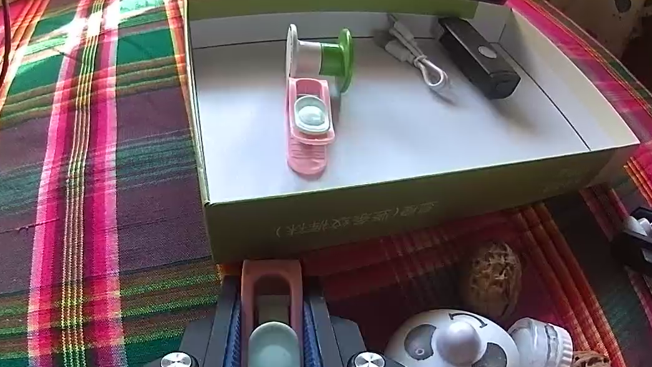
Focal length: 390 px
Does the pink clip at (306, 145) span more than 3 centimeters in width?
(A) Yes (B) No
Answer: B
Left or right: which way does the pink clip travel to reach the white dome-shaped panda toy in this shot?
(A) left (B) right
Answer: B
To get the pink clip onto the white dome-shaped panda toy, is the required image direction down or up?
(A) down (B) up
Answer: A
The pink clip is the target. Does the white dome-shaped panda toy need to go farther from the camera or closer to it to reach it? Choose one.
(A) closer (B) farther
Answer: B
